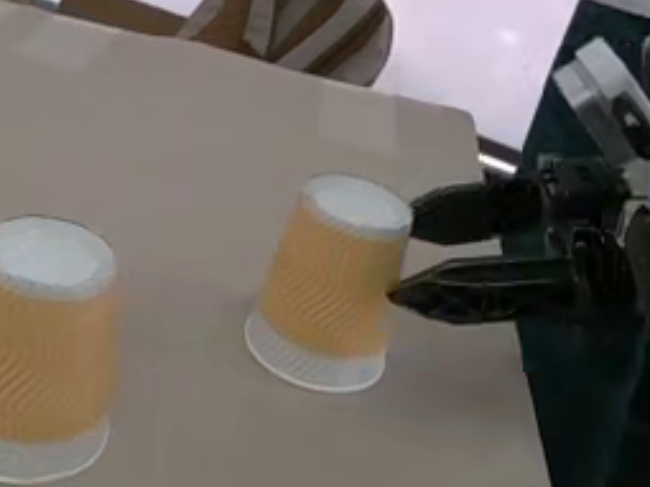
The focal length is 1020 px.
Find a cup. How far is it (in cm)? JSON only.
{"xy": [317, 327], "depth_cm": 46.1}
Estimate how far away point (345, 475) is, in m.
0.416
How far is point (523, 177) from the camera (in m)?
0.470
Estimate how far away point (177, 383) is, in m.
0.449
